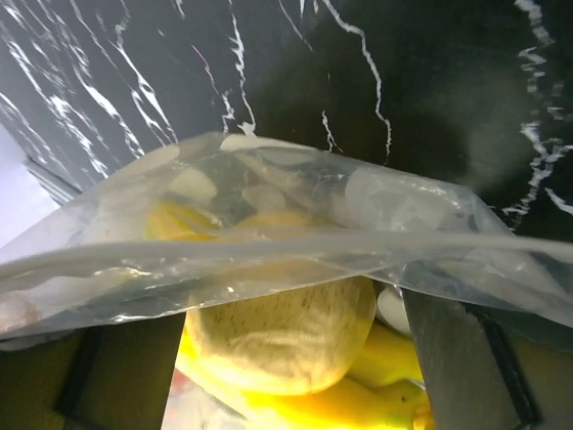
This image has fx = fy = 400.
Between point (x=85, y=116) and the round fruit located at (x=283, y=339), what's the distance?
Just about 23.1 cm.
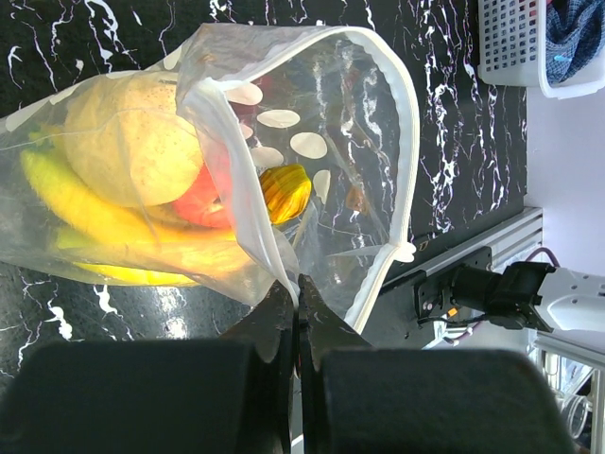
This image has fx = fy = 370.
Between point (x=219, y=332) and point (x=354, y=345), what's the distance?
Just about 31.2 cm.
